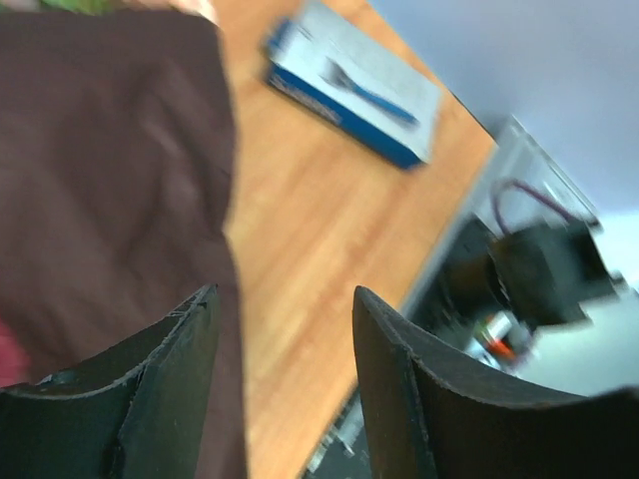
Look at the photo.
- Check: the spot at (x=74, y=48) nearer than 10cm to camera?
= No
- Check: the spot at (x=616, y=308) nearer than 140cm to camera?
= Yes
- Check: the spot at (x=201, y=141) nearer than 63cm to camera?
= Yes
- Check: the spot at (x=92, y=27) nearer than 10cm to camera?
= No
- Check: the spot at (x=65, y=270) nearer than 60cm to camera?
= Yes
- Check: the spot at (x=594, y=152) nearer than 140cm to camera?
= Yes
